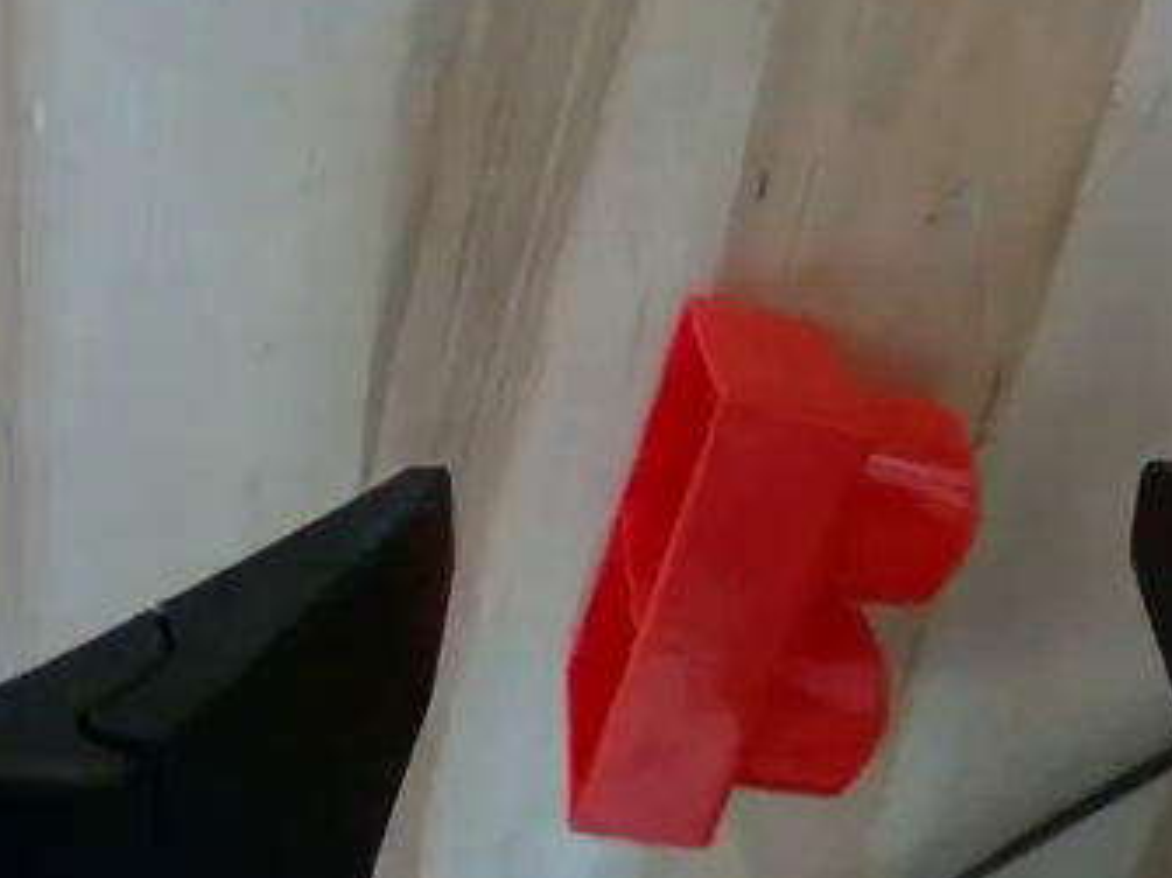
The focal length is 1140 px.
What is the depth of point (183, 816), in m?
0.06
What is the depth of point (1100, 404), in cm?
15.6
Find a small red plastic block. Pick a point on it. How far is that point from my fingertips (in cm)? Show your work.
Where the fingertips would meet: pixel (803, 510), depth ≈ 11.0 cm
Small red plastic block: pixel (802, 480), depth ≈ 12.6 cm
Forward = object depth - fingertip depth = 12.6 - 11.0 = 1.6 cm
Right of the fingertips ≈ 0.1 cm
Down from the fingertips ≈ 0.0 cm
Total distance = √(forward² + right² + down²) = √(1.6² + 0.1² + 0.0²) = 1.6 cm
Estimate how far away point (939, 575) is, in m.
0.14
